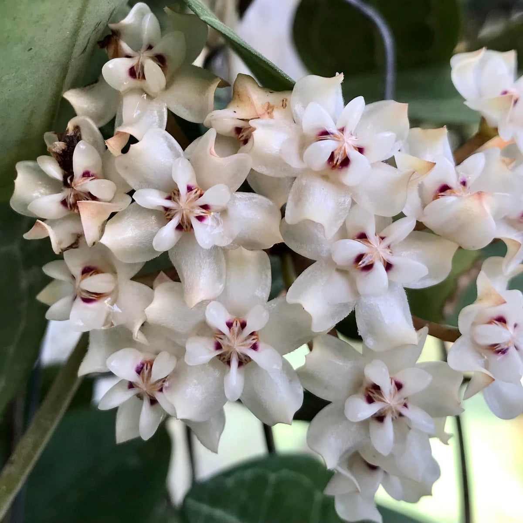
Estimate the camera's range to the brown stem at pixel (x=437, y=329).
8.9 centimeters
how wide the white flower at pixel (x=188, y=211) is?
1.8 centimeters
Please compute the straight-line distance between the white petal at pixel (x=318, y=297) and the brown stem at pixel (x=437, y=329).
1.9 centimeters
